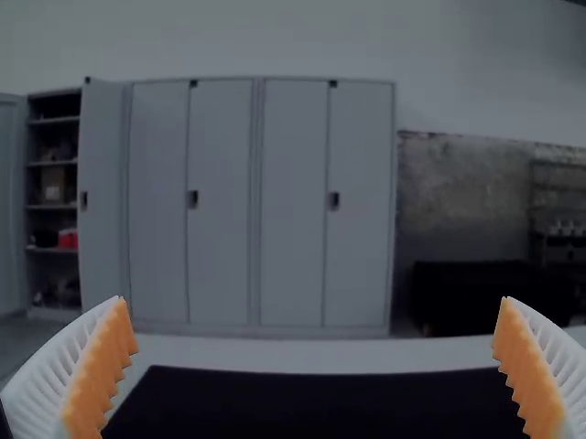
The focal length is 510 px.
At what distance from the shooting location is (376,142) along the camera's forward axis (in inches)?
138.91

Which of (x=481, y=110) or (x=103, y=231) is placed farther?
(x=481, y=110)

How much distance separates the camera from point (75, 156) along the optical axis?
3677 mm

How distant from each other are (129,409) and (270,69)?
138.83 inches

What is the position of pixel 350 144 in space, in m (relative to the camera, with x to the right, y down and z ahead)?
(0.216, -0.596, 3.524)

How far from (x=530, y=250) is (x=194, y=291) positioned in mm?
2851

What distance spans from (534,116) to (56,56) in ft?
14.17

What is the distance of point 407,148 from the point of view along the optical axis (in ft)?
13.21

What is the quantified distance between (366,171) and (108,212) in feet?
6.21

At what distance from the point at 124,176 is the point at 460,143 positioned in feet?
8.87

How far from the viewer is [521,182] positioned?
4075 millimetres

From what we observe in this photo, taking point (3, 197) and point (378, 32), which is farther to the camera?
point (378, 32)

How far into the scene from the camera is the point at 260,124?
349.6 centimetres

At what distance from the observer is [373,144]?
11.577ft

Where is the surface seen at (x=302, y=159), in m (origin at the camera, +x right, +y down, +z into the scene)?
(-0.119, -0.484, 3.526)

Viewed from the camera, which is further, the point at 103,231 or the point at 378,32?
the point at 378,32

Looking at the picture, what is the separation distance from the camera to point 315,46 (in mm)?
3842

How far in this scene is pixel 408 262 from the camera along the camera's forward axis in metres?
4.11

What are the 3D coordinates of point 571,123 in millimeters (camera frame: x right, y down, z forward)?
(2328, -975, 4020)

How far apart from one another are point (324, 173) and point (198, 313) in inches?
54.36

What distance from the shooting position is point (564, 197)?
4.08 metres
